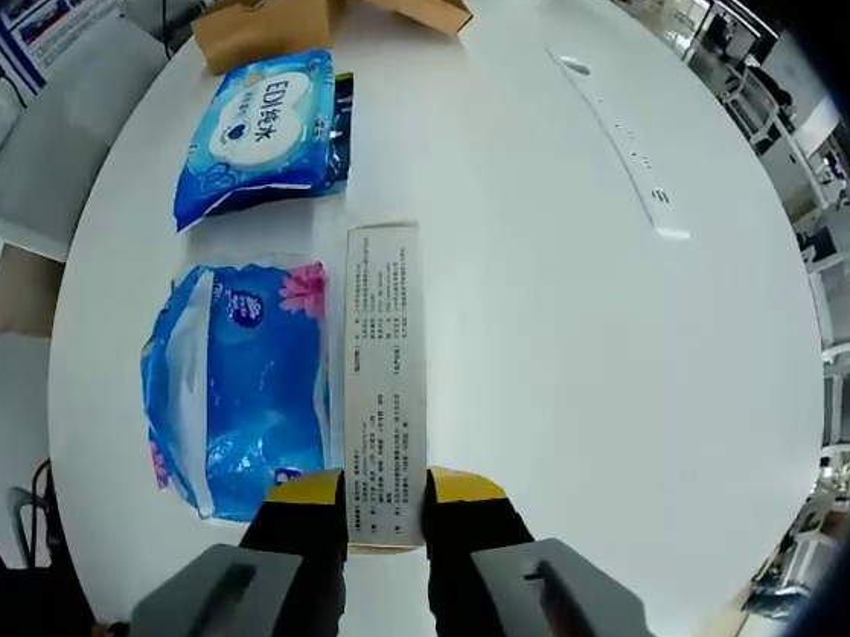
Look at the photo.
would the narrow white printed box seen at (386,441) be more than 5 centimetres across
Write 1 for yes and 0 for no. 0
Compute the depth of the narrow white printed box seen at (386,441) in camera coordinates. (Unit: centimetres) 9.9 centimetres
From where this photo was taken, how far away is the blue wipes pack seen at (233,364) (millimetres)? 117 millimetres
